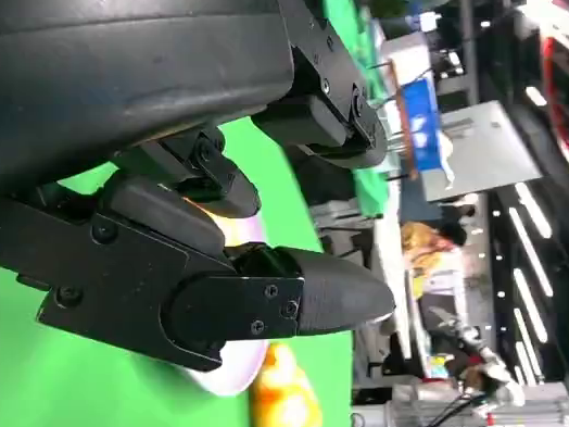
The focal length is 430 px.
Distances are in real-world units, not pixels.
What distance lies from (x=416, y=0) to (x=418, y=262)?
178.1 cm

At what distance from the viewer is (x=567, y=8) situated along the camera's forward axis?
15.851 feet

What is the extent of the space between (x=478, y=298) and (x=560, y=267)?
3.525ft

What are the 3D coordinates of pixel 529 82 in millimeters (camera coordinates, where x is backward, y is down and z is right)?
(-5487, -1753, 3248)

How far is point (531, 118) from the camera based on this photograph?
5451 millimetres

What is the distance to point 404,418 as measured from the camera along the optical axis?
2.527 meters

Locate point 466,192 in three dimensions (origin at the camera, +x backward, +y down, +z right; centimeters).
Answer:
(-135.7, -6.7, 58.8)

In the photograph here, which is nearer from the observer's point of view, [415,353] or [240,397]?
[240,397]

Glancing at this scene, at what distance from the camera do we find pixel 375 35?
162.7 cm

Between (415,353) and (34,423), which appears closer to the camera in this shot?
(34,423)

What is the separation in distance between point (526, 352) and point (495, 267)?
111.0cm

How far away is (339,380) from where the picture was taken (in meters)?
0.723

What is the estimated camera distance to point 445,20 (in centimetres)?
569.6

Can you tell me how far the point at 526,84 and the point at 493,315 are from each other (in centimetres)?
311.5

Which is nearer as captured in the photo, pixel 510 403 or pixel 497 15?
pixel 510 403

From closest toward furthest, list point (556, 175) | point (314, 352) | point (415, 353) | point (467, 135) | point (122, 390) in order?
point (122, 390)
point (314, 352)
point (467, 135)
point (415, 353)
point (556, 175)

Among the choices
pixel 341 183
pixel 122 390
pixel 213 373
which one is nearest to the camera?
pixel 122 390

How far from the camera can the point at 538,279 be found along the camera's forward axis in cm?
530.9

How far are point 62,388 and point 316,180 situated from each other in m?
0.924

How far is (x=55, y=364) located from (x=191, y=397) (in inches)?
5.04

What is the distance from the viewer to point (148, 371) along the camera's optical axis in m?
0.279

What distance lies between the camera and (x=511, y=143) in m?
1.453

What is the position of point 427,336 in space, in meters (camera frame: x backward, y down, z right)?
(-2.968, 0.866, 1.004)
